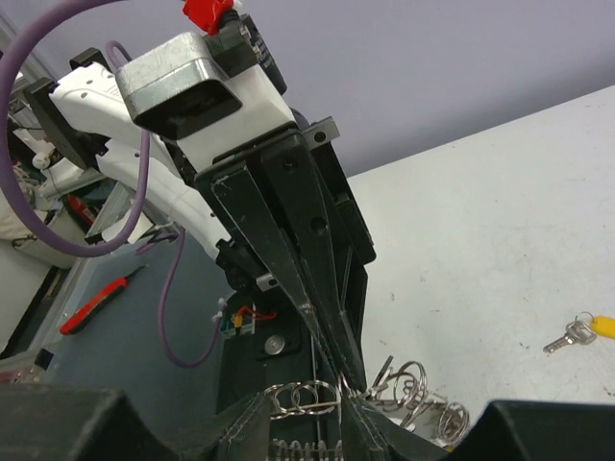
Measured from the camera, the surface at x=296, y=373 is forty-seven centimetres away.
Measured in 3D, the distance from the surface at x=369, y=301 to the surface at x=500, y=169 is thirty centimetres.
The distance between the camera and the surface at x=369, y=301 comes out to fifty-one centimetres.
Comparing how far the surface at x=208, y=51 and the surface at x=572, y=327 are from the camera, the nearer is the surface at x=208, y=51.
